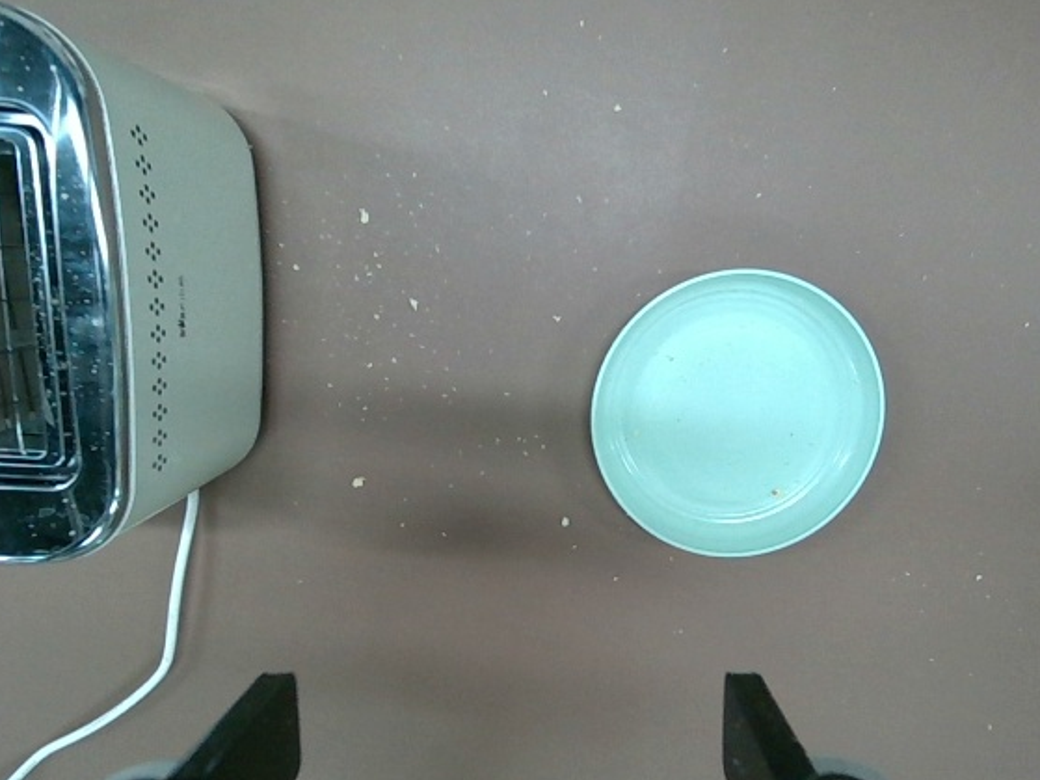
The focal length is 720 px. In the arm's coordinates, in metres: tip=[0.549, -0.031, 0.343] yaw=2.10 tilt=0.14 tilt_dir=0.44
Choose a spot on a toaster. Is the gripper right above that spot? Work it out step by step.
Toaster: at (164, 295)
Spot straight below the gripper: (549, 390)
Gap right in the image ~ -0.185 m
Gap up in the image ~ 0.079 m
Image right, in the arm's axes = (cos(yaw), sin(yaw)) = (cos(2.10), sin(2.10)) = (-0.505, 0.863)
Image up, in the arm's axes = (-sin(yaw), cos(yaw)) = (-0.863, -0.505)
Move = gap right * image right + gap up * image up = -0.185 * (-0.505, 0.863) + 0.079 * (-0.863, -0.505) = (0.025, -0.200) m
Target = tip + move = (0.549, -0.031) + (0.025, -0.200) = (0.574, -0.231) m
Length of the move = sqrt(0.025**2 + (-0.200)**2) = 0.202 m
Lined up (within 0.02 m)? 0.202 >= 0.02, so no
